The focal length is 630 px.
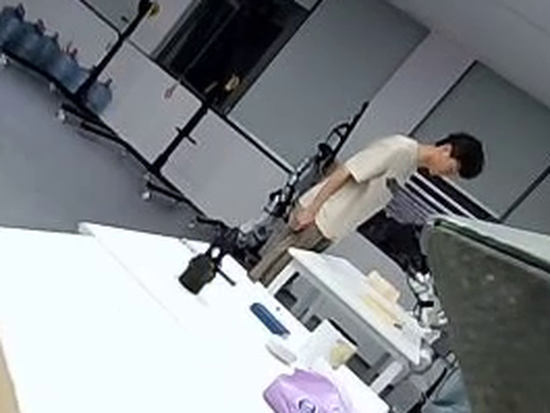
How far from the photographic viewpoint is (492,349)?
8.1 centimetres

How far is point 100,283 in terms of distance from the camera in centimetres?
80.8

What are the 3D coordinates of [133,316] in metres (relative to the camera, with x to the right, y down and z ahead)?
(-0.186, 0.144, 0.808)

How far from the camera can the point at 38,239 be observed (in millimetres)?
774

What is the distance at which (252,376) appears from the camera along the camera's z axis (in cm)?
95.8

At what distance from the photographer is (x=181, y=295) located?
102.2cm

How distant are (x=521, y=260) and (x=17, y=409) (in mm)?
65

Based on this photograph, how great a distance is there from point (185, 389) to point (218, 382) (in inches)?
3.93

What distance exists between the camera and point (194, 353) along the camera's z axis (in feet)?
2.813

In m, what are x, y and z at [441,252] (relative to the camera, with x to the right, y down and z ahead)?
(0.023, 0.006, 0.094)

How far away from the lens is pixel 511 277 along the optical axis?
0.077 metres

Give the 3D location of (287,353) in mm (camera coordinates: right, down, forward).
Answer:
(20, 271, 1167)

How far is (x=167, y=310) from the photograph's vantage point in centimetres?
91.3

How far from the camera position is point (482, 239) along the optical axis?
0.083m
